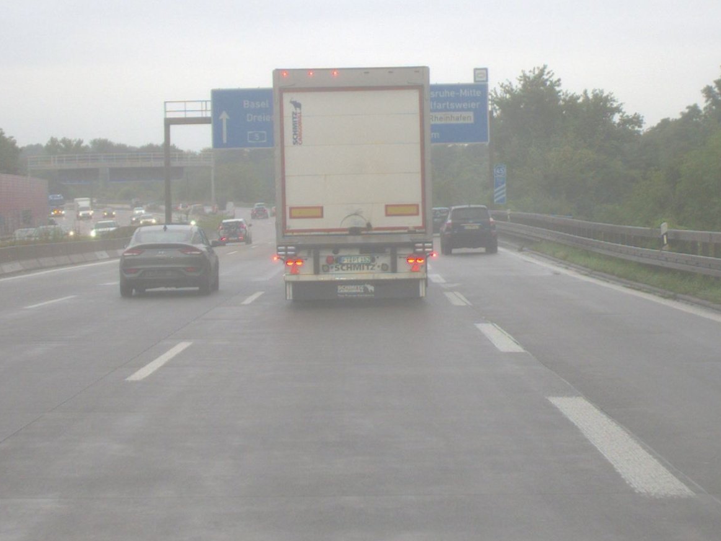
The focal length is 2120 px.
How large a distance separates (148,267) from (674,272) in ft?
34.5

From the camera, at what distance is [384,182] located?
34.2m

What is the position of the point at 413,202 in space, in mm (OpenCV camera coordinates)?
(860, -1085, 34210)

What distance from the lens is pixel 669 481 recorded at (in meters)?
12.1

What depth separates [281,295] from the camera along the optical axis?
34239 mm

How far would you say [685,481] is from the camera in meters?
12.2

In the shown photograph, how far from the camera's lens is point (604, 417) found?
16.0 meters

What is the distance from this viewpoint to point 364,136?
1345 inches

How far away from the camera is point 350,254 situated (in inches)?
1349

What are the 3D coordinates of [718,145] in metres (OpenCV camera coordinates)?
(11.13, -3.85, 65.79)

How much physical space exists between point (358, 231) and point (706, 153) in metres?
44.0

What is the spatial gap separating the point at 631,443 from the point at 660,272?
29327 millimetres

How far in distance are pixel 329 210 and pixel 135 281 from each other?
305 inches

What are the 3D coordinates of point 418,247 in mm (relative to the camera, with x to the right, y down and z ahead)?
(935, -365, 34238)

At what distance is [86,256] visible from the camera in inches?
3040

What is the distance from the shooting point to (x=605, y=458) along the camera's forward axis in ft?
43.5
